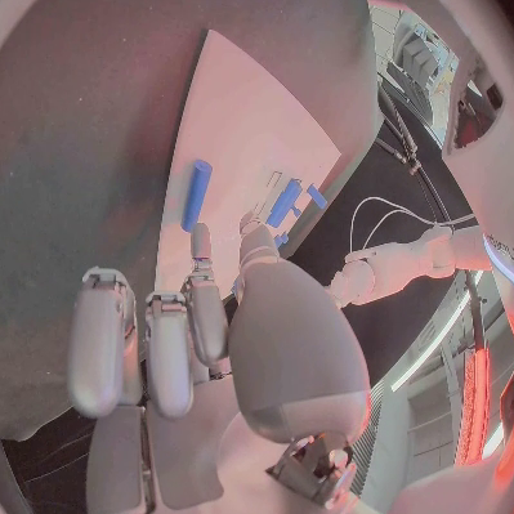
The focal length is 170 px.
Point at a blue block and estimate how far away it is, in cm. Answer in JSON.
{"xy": [202, 171], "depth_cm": 11.3}
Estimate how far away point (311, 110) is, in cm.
16.1
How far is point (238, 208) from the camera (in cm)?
20.7
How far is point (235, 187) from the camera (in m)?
0.174
